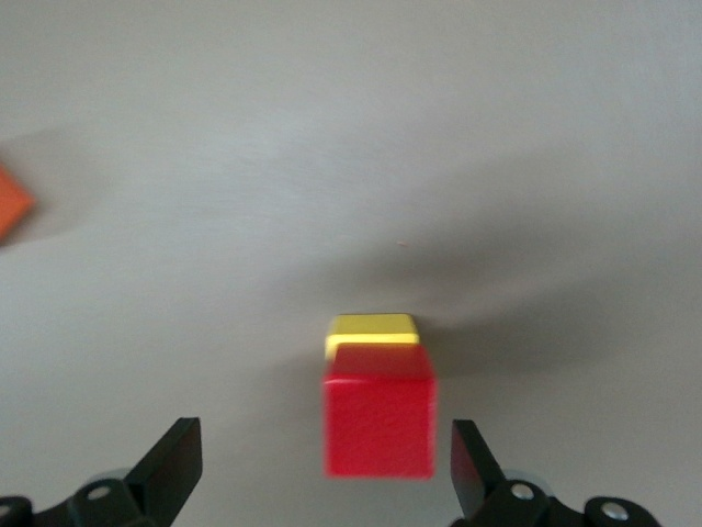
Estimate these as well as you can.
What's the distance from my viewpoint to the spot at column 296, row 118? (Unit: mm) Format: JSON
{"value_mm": 269}

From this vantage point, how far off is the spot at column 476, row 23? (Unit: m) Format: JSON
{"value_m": 0.256}

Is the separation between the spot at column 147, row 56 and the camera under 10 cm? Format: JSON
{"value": false}

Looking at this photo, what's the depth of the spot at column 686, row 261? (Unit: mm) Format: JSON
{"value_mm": 275}

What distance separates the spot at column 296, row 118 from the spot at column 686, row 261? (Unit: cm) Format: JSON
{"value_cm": 26.9}

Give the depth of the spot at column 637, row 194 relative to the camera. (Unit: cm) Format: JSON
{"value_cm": 26.9}

